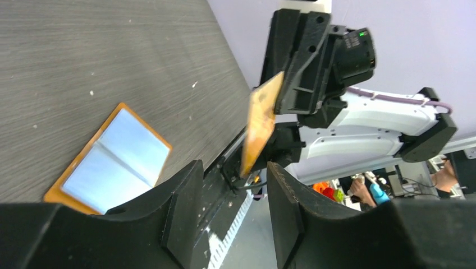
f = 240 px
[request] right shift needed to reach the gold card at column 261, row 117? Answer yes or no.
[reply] Yes.
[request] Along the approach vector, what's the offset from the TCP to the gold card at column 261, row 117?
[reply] 1.7in.
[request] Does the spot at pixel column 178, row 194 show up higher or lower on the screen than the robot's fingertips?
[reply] Lower.
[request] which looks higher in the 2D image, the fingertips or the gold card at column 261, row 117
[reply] The gold card at column 261, row 117.
